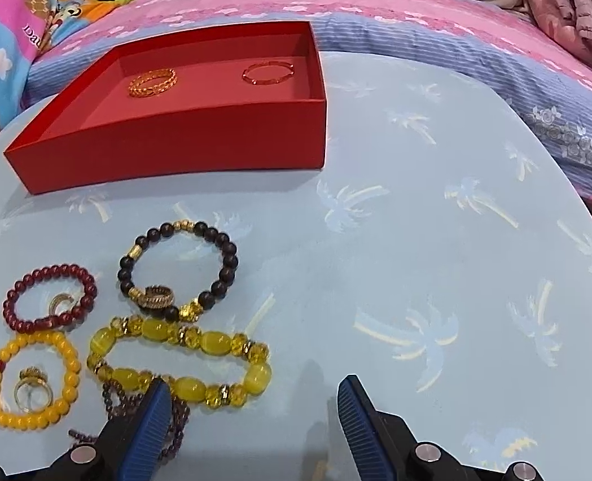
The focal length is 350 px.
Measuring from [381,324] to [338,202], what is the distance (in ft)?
0.266

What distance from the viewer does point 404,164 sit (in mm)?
234

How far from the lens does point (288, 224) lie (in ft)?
0.641

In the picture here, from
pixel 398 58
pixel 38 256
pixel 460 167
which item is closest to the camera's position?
pixel 38 256

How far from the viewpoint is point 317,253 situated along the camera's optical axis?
0.182 meters

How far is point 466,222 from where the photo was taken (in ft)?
0.652

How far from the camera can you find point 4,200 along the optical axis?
0.234m

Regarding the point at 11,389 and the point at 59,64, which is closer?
the point at 11,389

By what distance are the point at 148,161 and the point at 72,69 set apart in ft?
1.277

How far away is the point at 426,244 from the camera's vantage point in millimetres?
187

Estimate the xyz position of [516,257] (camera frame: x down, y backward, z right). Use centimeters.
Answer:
(0.4, -18.2, 13.4)

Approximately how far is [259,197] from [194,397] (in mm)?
123

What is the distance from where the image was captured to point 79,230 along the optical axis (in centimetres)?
19.9

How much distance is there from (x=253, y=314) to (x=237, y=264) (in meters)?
0.029

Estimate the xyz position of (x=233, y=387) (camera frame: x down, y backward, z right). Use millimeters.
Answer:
(59, -132, -25)

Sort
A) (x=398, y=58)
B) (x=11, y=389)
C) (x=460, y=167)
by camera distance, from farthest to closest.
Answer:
(x=398, y=58) > (x=460, y=167) > (x=11, y=389)

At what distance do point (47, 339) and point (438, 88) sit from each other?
40.3cm

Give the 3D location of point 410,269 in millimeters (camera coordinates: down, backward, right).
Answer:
(13, -175, 60)

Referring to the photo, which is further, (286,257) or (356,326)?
(286,257)

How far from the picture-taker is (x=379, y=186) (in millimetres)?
218

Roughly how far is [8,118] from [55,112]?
0.260 meters

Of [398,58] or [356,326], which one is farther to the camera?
[398,58]

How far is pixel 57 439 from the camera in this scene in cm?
11.3
